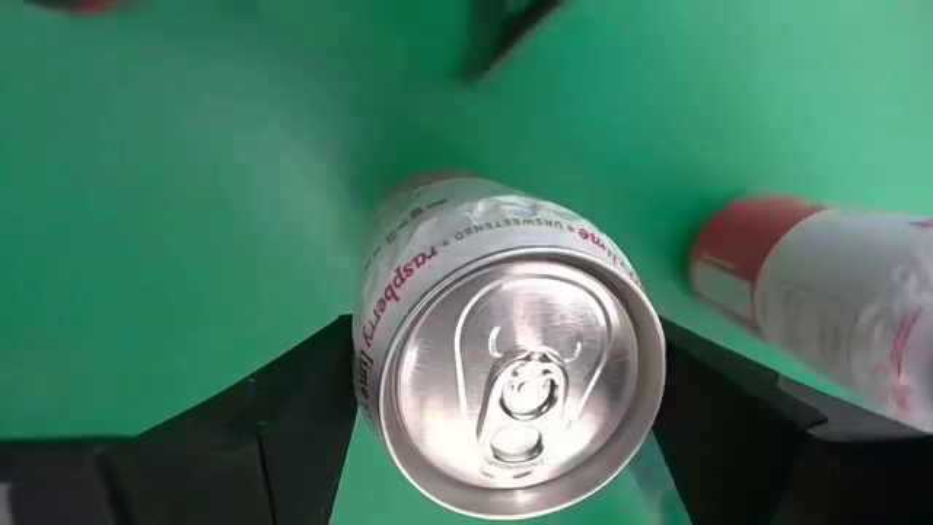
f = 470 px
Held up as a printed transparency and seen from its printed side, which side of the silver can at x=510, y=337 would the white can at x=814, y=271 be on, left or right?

Right.

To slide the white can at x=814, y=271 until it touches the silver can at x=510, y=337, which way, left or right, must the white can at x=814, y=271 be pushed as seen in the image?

Left.

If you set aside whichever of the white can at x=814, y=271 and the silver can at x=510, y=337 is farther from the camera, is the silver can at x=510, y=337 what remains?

Yes.

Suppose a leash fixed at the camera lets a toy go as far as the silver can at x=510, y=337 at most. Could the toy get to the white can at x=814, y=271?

No.

